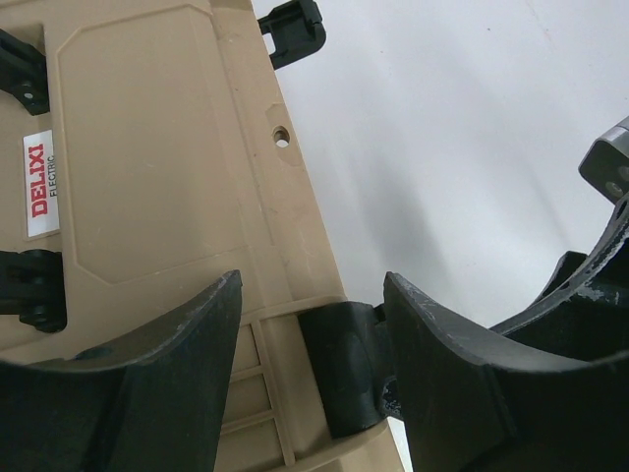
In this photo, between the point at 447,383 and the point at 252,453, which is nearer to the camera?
the point at 447,383

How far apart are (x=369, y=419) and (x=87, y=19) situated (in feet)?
0.80

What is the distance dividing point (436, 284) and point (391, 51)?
27.9 centimetres

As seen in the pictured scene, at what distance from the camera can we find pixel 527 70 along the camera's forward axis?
43.7cm

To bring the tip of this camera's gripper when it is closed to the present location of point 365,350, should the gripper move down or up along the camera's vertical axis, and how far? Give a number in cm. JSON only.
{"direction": "down", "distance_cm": 3.1}

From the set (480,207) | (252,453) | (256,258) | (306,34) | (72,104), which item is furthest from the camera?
(480,207)

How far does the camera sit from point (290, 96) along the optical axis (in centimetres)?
43.3

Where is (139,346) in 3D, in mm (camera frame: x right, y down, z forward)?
(-38, 23, 82)

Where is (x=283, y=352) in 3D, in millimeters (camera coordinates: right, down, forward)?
(-14, 46, 155)

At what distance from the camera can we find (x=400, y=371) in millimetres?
125

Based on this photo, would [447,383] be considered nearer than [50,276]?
Yes

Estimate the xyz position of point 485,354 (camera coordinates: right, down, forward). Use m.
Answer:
(0.032, 0.022, 0.072)

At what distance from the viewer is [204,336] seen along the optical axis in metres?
0.10

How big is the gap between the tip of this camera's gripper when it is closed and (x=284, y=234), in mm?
49

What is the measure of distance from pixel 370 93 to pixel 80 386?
0.43 metres

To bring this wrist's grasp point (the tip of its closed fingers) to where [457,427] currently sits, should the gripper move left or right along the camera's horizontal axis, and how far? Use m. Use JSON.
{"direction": "right", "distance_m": 0.029}

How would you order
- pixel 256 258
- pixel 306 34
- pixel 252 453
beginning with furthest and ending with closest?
pixel 306 34 → pixel 256 258 → pixel 252 453

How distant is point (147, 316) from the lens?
0.16 meters

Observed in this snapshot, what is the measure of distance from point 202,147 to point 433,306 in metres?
0.13

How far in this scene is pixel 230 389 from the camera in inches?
5.79

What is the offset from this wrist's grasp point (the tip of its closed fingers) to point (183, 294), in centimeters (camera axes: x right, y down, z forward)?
(-5.4, 0.5, 1.0)

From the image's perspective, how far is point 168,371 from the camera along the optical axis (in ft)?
0.26

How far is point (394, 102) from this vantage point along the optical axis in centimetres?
42.8

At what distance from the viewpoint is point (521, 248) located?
1.223 ft

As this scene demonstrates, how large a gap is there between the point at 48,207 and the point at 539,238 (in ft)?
1.31

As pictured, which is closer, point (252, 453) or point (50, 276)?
point (252, 453)

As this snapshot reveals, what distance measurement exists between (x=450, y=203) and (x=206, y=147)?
0.916 feet
